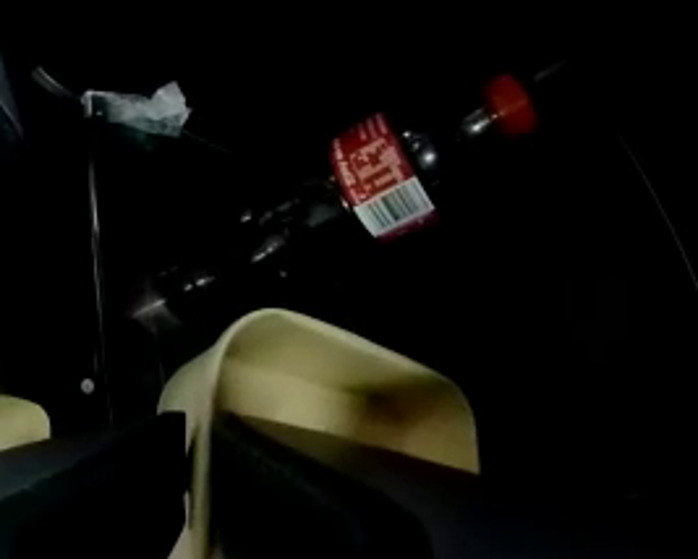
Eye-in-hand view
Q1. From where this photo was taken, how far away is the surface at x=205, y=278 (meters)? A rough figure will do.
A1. 0.22 meters

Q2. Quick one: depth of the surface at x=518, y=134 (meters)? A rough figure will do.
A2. 0.17 meters

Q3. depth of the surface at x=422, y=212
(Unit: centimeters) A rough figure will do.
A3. 17 centimeters

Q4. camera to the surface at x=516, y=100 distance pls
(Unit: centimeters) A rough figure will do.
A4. 16 centimeters

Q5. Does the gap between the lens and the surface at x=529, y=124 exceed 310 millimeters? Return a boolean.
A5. false

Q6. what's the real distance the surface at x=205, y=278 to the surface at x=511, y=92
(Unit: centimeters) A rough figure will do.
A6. 18 centimeters

